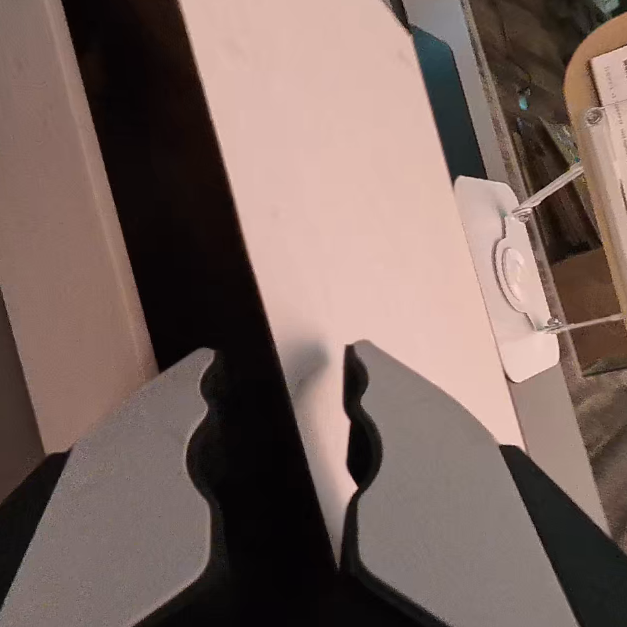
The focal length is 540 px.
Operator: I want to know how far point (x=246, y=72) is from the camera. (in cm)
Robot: Close to 16.4 centimeters.
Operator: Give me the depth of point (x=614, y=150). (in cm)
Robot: Depth: 48.6 centimeters.
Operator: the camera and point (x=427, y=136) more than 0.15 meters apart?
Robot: yep
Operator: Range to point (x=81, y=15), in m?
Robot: Its depth is about 0.170 meters.
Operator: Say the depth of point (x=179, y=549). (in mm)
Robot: I'd say 71 millimeters.
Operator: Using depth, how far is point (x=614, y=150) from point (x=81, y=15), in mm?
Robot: About 451 millimeters.
